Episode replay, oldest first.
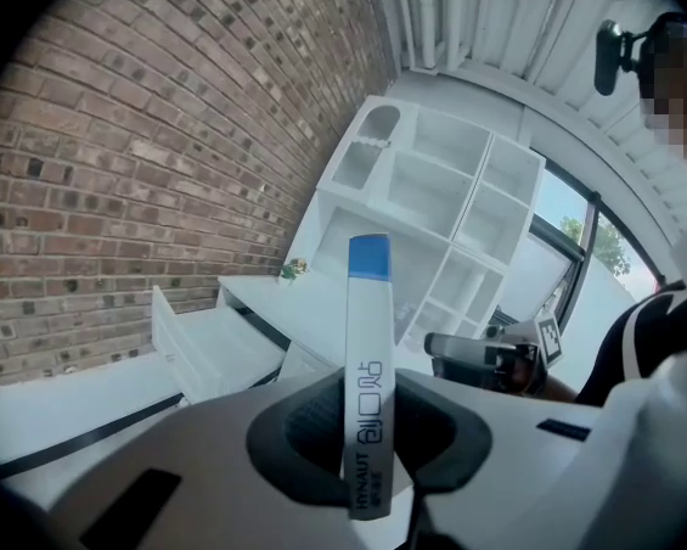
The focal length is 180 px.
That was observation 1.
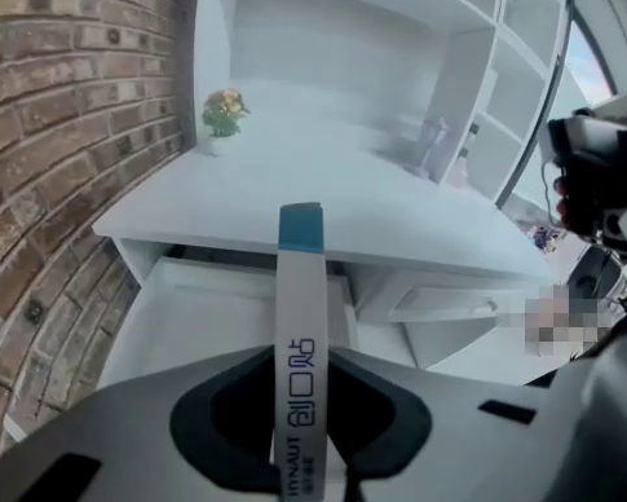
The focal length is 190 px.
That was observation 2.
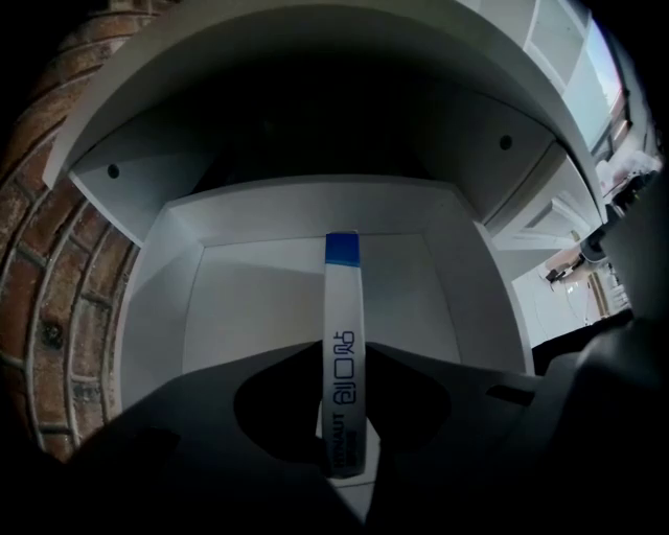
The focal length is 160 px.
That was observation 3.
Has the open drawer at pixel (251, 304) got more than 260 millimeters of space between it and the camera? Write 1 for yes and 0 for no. 0
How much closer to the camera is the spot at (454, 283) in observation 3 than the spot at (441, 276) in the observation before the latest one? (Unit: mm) 110 millimeters.
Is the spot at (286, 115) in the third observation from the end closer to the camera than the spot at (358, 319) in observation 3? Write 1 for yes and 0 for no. 0
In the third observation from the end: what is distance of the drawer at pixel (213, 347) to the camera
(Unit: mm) ~529 millimeters.
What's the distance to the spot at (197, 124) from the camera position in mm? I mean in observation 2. ~387 millimeters.
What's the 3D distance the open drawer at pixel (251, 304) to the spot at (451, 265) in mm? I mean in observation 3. ~225 millimeters.
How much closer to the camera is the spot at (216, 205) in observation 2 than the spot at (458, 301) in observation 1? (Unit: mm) 683 millimeters.
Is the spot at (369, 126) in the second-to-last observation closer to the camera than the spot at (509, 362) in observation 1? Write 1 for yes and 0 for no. 0
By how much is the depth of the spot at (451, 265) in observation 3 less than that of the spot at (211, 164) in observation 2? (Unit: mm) 169 millimeters.
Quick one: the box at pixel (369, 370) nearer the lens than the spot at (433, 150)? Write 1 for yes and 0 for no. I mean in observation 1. 1
